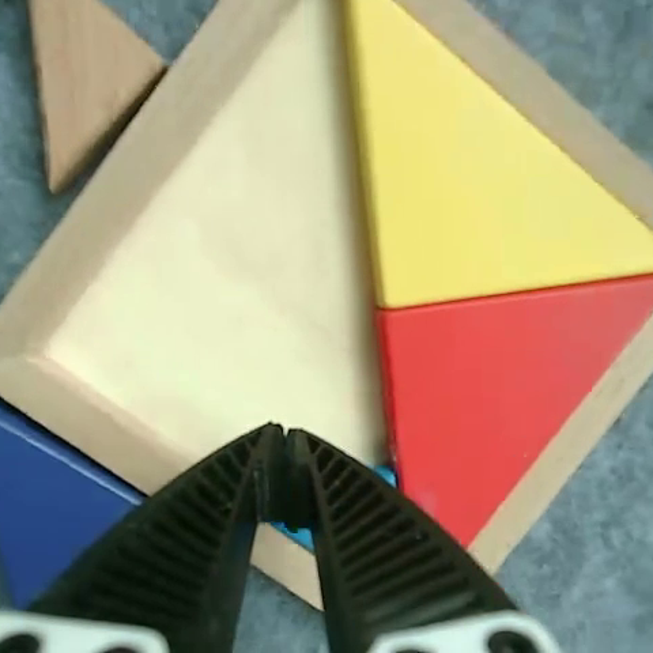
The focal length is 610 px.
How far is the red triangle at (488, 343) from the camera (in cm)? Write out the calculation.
Physical size ≈ 4.0 cm
Opposite edges: (437, 303), (573, 410)
Size in pixels = √((573 − 437)² + (410 − 303)²) = 173 px
Depth = focal length × physical size / size in pixels = 610 × 4.0 / 173 = 14.1 cm
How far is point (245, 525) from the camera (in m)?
0.10
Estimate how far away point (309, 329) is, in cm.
13.6
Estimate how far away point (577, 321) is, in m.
0.13
